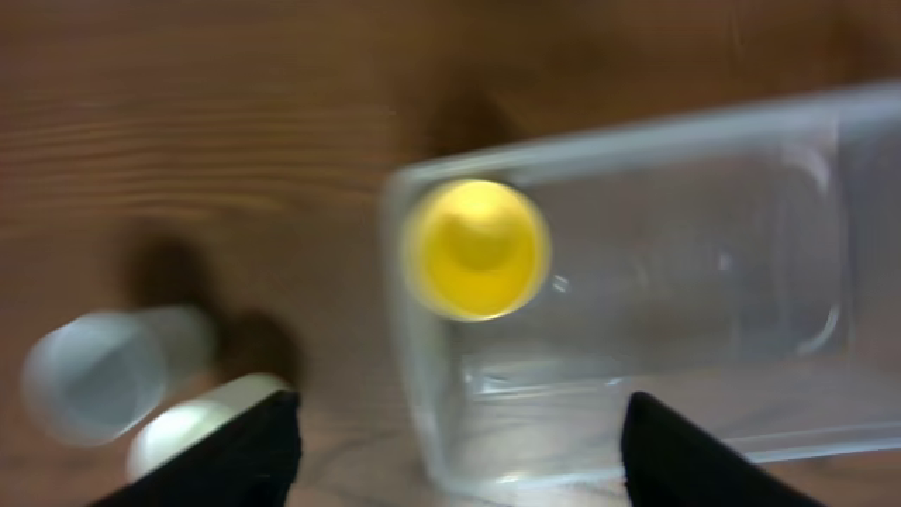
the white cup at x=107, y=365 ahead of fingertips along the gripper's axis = 179 mm.
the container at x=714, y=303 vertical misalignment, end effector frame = Down: 112 mm.
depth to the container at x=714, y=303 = 342 mm.
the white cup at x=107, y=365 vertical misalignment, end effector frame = Down: 138 mm.
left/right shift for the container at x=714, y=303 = Right: 195 mm.
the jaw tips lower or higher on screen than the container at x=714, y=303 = Lower.
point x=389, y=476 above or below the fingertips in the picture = Below.
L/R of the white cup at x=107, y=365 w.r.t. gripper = Left.
